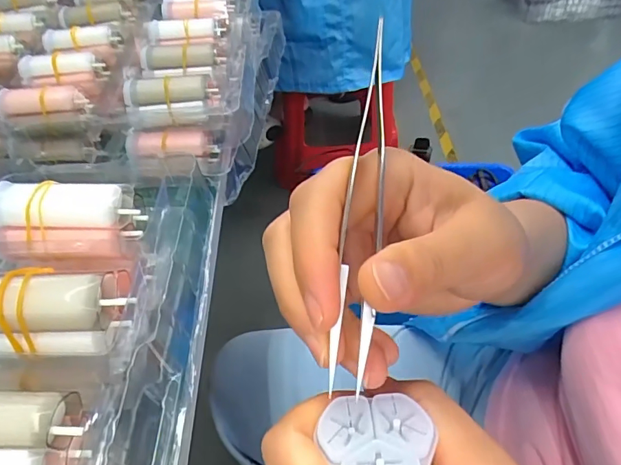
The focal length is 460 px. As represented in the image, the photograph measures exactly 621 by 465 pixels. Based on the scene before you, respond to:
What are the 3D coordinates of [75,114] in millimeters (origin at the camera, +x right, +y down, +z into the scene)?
(-181, -91, 338)

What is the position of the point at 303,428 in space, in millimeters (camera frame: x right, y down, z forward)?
(-3, 65, 152)

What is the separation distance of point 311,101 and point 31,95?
4.332ft

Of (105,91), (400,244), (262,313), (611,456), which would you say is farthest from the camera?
(262,313)

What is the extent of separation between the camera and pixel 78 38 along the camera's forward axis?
1.320 feet

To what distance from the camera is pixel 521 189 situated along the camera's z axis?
280 millimetres

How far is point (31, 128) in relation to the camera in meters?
0.336

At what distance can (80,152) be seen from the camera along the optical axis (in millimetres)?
357

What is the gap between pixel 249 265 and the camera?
1.339 m

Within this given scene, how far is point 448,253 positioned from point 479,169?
2.082 ft

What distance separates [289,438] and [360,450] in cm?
2.3

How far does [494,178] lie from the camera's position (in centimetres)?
75.0

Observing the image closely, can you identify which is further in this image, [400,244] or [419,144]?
[419,144]

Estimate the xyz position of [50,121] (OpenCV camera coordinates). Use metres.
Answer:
(-0.200, -0.086, 0.336)

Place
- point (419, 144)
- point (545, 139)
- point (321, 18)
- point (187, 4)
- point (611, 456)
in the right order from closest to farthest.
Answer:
1. point (611, 456)
2. point (545, 139)
3. point (187, 4)
4. point (419, 144)
5. point (321, 18)

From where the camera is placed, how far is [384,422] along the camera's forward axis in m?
0.151

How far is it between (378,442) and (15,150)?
34.6cm

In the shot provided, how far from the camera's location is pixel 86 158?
1.184 ft

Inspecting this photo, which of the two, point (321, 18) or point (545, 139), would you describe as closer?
point (545, 139)

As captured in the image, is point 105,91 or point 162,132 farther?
point 105,91

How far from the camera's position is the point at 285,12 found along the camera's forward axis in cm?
110.3

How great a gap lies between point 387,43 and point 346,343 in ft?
3.678

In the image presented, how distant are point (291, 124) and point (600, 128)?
137.2 cm
